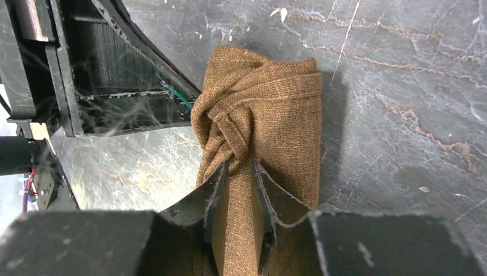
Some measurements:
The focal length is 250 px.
<question>Check whether the end effector's approach axis comes within 0.04 meters of the brown woven napkin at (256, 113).</question>
<answer>yep</answer>
<question>How much further along its pointing direction must the tool tip go to reach the level of the brown woven napkin in m?</question>
<answer>The brown woven napkin: 0.019 meters.</answer>
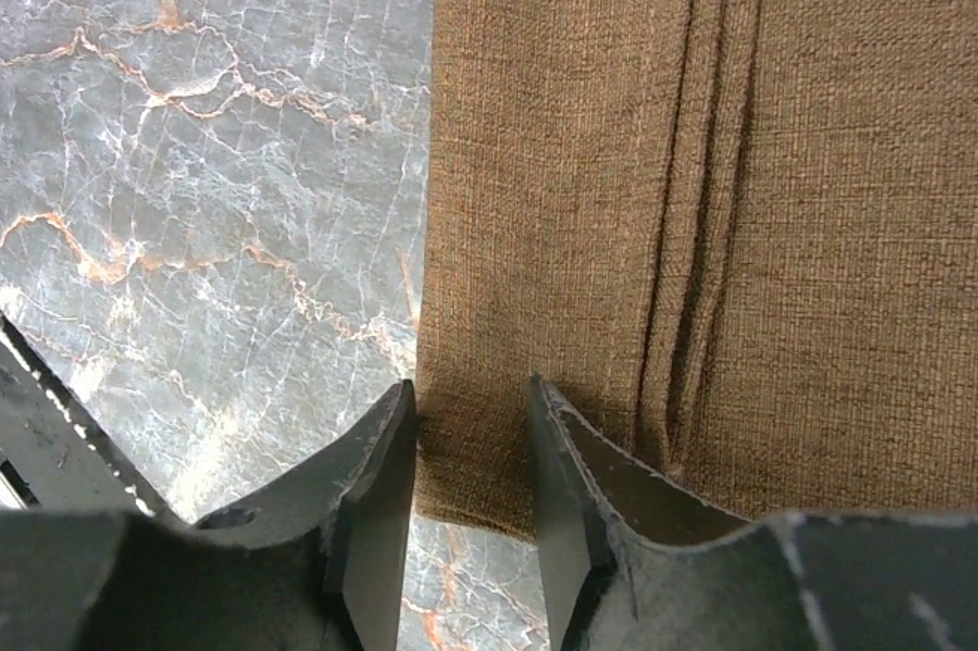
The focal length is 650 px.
<question>How much further along its pointing direction must the tool tip go to reach the level of the cloth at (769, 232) in m?</question>
<answer>The cloth: 0.017 meters.</answer>
